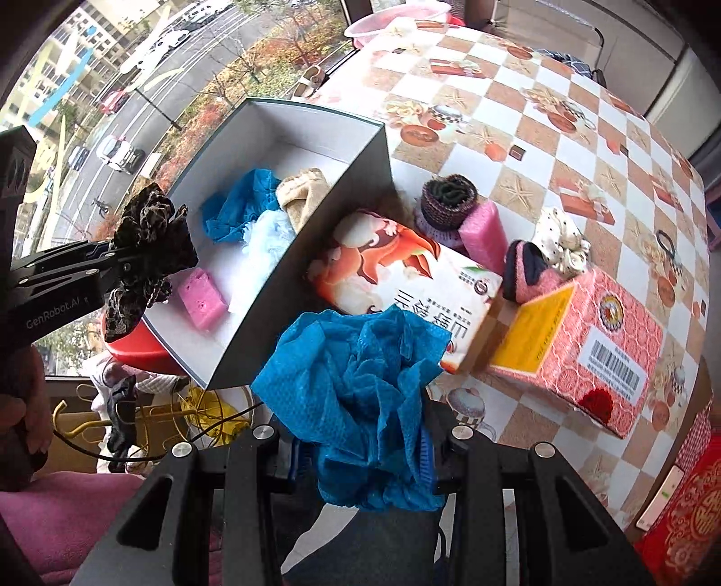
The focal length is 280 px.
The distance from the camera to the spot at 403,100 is 33 centimeters.
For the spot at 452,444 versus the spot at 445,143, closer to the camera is the spot at 452,444.
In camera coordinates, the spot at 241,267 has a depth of 32 centimeters.
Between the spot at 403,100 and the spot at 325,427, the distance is 43 centimeters.
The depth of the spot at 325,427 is 7 centimeters.
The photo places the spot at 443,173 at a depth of 30 centimeters.
